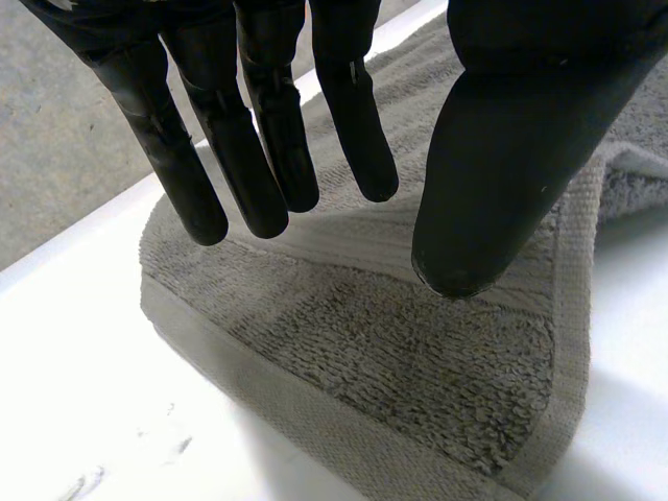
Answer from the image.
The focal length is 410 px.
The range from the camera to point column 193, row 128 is 0.675 m.
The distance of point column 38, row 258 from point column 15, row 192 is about 0.106 m.
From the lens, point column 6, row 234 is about 0.592 m away.
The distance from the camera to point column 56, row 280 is 0.449 m.
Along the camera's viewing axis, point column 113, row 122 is 0.618 m out.
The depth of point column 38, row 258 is 0.566 m.
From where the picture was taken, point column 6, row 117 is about 0.555 m away.
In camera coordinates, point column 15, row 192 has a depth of 0.583 m.
